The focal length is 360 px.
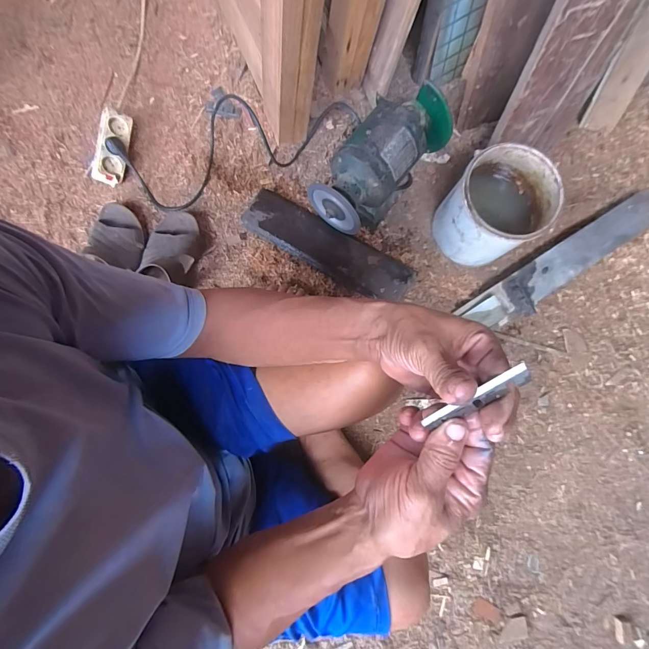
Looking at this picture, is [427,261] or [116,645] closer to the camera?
[116,645]

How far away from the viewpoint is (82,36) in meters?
0.919

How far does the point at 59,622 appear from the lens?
0.196 m

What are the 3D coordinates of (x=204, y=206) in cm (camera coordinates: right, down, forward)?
(-27.2, -26.8, 82.5)

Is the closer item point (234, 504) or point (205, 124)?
point (234, 504)

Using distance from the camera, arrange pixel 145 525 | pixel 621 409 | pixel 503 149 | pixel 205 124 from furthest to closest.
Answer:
1. pixel 205 124
2. pixel 621 409
3. pixel 503 149
4. pixel 145 525

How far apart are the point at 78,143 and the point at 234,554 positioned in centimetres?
96.3

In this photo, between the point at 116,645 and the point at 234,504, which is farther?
the point at 234,504

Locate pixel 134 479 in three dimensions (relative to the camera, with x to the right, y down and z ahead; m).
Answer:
(-0.157, 0.128, 0.300)

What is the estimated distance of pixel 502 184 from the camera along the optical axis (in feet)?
2.438

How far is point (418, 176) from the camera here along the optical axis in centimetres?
83.1

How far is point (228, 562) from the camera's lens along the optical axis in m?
0.360

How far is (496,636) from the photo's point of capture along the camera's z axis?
662 mm

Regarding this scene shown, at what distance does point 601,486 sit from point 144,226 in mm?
1120

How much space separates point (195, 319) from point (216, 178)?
0.558m

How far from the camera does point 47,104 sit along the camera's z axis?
34.38 inches

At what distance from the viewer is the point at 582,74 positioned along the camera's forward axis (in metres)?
0.666

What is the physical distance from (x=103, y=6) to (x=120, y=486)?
120.9 centimetres

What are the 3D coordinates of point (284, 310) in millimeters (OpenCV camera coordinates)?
(-42, -15, 378)

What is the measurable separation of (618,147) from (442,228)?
0.509m

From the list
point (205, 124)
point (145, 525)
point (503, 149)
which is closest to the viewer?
point (145, 525)

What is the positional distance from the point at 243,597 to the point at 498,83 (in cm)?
97.4

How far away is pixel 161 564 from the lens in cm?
27.8
